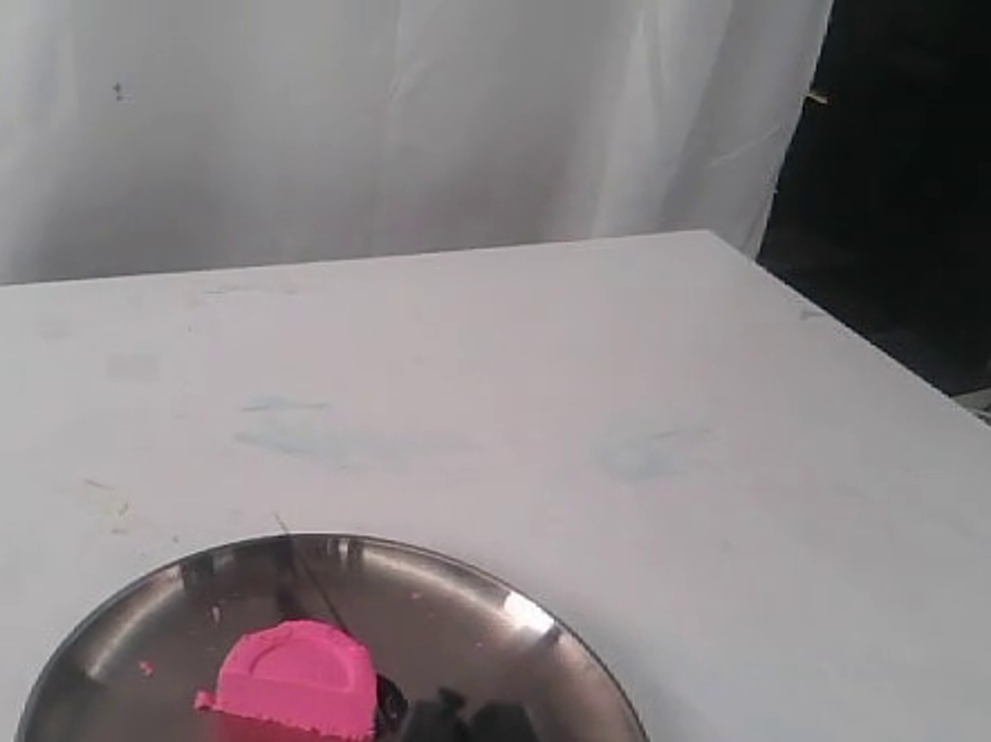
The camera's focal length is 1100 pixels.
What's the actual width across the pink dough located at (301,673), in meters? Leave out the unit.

0.044

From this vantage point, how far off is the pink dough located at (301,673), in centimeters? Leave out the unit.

46.4

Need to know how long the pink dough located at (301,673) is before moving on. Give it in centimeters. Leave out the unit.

6.3

